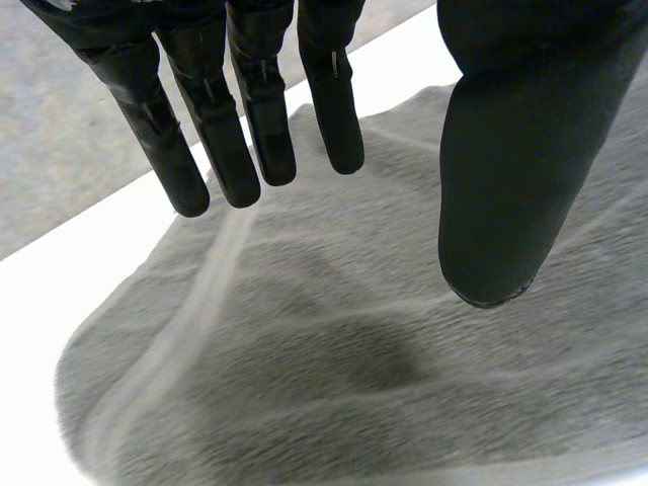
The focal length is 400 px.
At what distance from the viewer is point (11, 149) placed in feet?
1.763

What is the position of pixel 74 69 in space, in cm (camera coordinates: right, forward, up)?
(-35.0, 55.0, 24.8)

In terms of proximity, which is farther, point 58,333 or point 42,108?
point 42,108

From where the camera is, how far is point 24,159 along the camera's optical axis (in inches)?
21.56

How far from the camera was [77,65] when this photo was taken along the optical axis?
55.1cm

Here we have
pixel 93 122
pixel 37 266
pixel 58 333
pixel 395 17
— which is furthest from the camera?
pixel 395 17

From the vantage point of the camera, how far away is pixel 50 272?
462 millimetres

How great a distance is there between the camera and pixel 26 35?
0.514m

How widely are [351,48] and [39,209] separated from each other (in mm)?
613

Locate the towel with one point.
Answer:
(334,366)

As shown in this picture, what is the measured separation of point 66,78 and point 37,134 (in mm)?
87

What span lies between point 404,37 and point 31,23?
560mm

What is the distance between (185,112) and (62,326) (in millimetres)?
412

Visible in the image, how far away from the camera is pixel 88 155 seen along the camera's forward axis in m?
0.589

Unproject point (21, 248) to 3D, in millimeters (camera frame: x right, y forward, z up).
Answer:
(-442, 573, -3)

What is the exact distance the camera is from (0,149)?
531 millimetres

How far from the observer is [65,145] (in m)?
0.569

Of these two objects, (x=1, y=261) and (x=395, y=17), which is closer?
(x=1, y=261)
